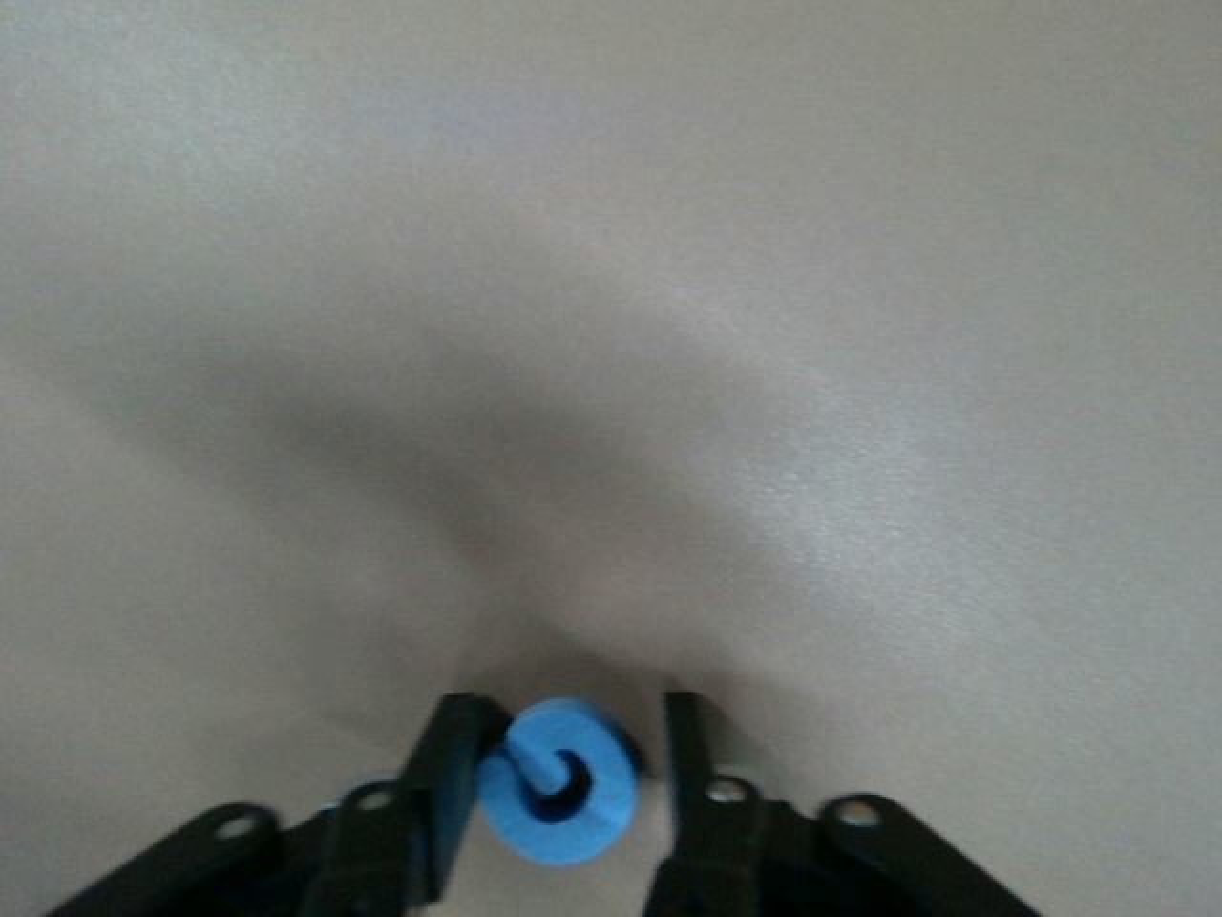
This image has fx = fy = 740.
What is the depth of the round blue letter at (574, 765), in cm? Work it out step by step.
True size ≈ 3.1 cm
Opposite edges: (515, 848), (609, 718)
Size in the image = √((609 − 515)² + (848 − 718)²) = 160 px
Depth = focal length × true size ÷ size in the image = 740 × 3.1 ÷ 160 = 14.3 cm
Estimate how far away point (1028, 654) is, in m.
0.146
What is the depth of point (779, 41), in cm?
14.4
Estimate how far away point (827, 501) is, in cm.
14.7
